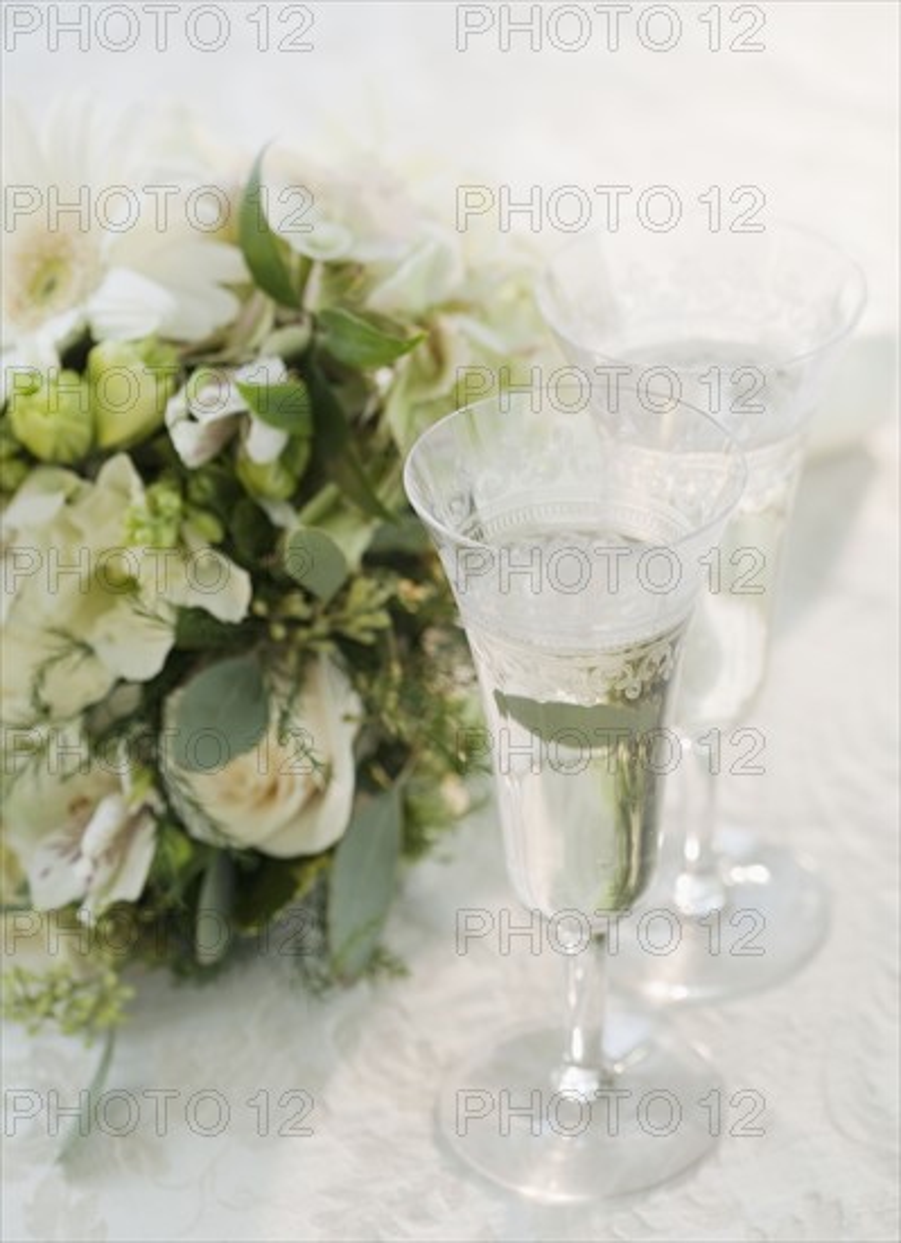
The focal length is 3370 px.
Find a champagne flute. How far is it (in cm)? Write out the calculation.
Position in the image: (574, 746)
Opposite edges: (574, 394), (581, 1194)
Size in pixels = sqrt((581 - 574)^2 + (1194 - 394)^2) = 800 px
Actual size ≈ 18.0 cm
Distance from the camera = focal length * actual size / size in pixels = 3370 * 18.0 / 800 = 75.8 cm
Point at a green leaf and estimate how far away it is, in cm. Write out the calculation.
Position in the image: (364, 882)
Opposite edges: (344, 977), (391, 787)
Size in pixels = sqrt((391 - 344)^2 + (977 - 787)^2) = 196 px
Actual size ≈ 4.9 cm
Distance from the camera = focal length * actual size / size in pixels = 3370 * 4.9 / 196 = 84.2 cm
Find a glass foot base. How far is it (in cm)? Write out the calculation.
Position in the image: (583, 1124)
Opposite edges: (439, 1122), (716, 1108)
Size in pixels = sqrt((716 - 439)^2 + (1122 - 1108)^2) = 277 px
Actual size ≈ 6.8 cm
Distance from the camera = focal length * actual size / size in pixels = 3370 * 6.8 / 277 = 82.7 cm
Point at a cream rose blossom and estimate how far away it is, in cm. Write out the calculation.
Position in the image: (278, 776)
Opposite edges: (197, 837), (360, 708)
Size in pixels = sqrt((360 - 197)^2 + (837 - 708)^2) = 208 px
Actual size ≈ 5.1 cm
Distance from the camera = focal length * actual size / size in pixels = 3370 * 5.1 / 208 = 82.6 cm
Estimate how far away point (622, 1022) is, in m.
0.86
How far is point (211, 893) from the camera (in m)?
0.84
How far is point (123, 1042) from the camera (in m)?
0.85
